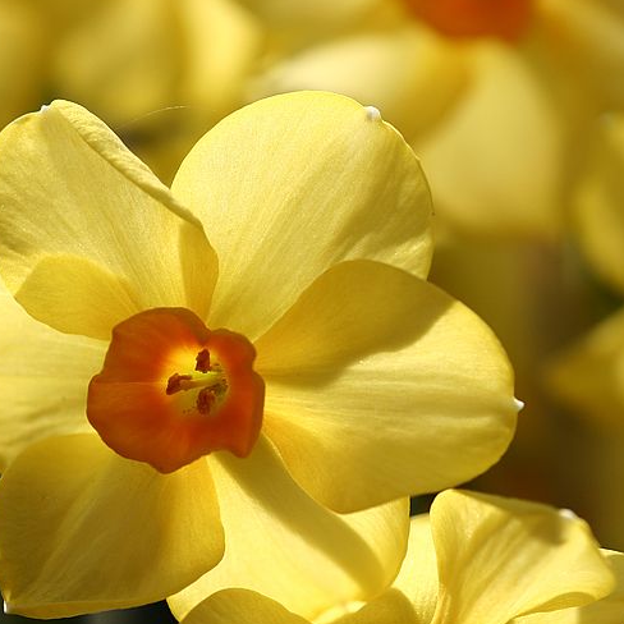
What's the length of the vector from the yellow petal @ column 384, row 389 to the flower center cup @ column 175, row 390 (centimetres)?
Just about 1.5 centimetres.
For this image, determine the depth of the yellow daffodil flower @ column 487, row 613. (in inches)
6.8 inches.
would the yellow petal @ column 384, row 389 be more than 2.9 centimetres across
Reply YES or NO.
NO.
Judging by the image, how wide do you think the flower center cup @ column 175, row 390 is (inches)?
0.5 inches
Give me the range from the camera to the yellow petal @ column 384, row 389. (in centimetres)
Roughly 16.6 centimetres.
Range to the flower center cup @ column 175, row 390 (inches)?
I'd say 6.6 inches.
